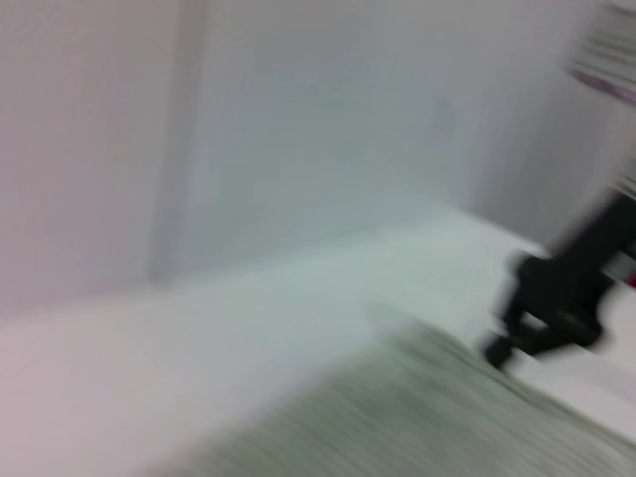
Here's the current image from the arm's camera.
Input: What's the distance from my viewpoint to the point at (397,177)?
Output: 68.6 centimeters
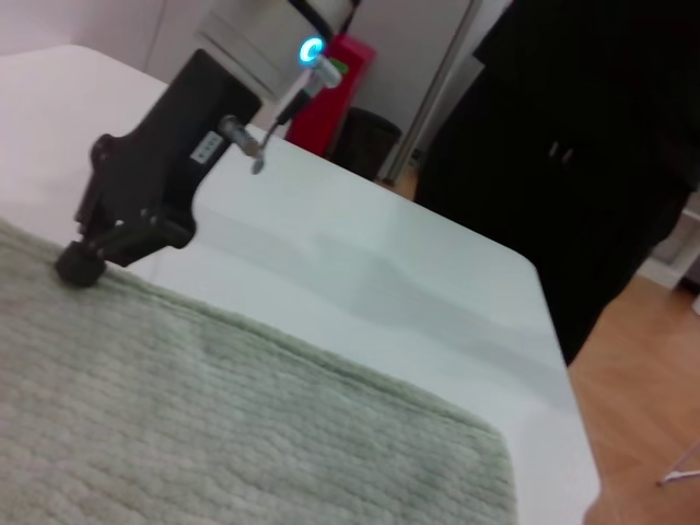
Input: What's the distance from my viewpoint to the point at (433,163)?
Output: 113.0 centimeters
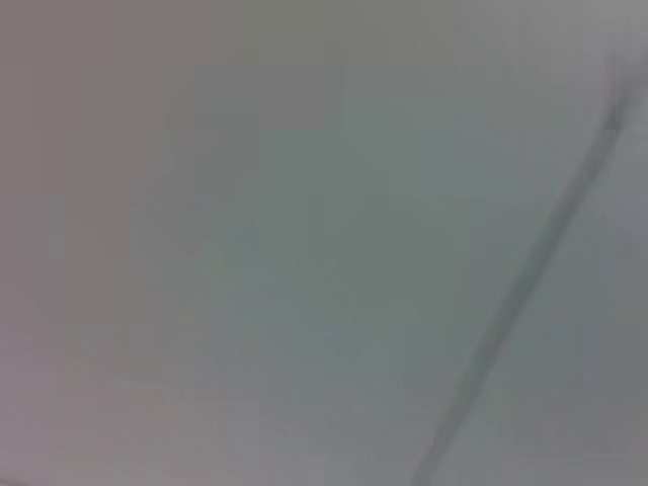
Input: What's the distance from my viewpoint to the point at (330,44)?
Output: 35.1 centimeters
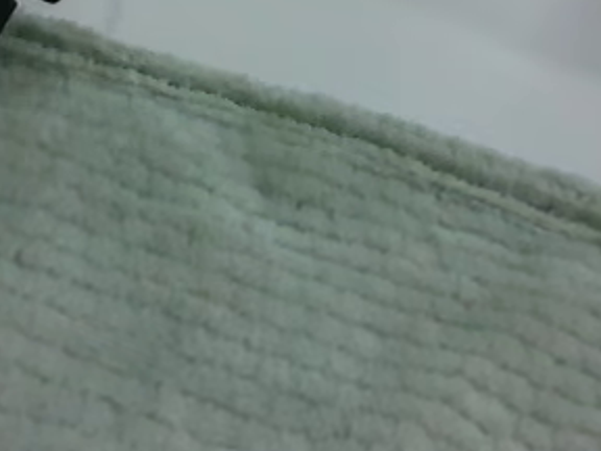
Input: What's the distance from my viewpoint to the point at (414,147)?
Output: 30.9 centimeters
